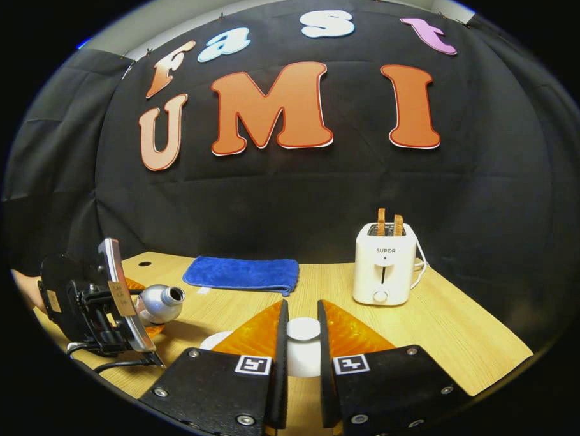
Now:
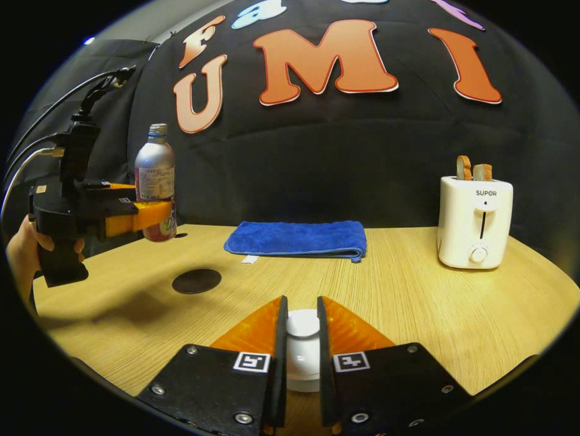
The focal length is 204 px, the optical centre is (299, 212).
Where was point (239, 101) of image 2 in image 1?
[196, 145]
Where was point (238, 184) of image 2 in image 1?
[193, 222]
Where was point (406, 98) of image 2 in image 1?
[340, 151]
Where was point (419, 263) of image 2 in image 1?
[337, 298]
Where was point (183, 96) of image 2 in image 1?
[148, 130]
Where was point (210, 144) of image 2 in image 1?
[169, 183]
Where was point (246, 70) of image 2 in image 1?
[203, 113]
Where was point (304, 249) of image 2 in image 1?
[245, 284]
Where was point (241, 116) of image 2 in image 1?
[197, 160]
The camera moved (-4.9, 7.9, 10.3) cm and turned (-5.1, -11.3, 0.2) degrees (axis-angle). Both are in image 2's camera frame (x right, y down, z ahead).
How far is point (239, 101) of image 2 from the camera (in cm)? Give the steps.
Match in image 1: (196, 145)
Lens distortion: too large to triangulate
Depth by eye: about 50.5 cm
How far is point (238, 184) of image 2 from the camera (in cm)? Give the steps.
Match in image 1: (193, 222)
Lens distortion: too large to triangulate
Depth by eye: about 61.2 cm
